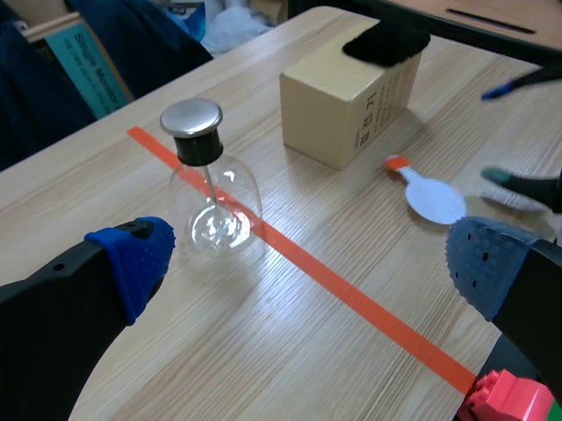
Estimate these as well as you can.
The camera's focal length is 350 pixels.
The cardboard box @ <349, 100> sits 14 inches from the camera.
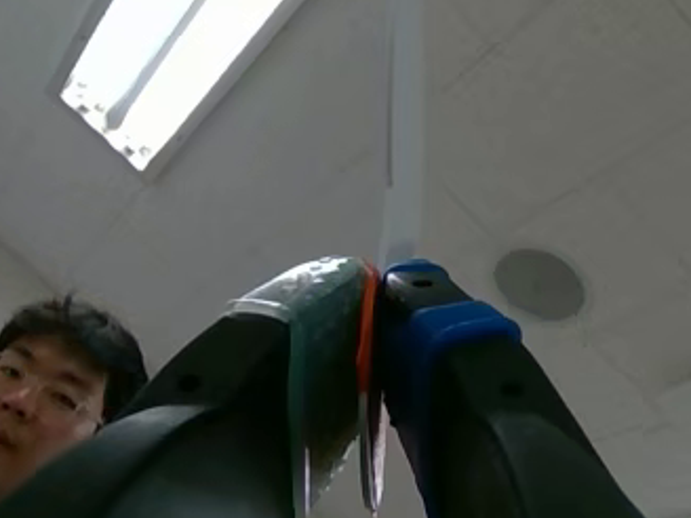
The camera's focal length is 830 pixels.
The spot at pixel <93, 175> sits 85 inches from the camera.
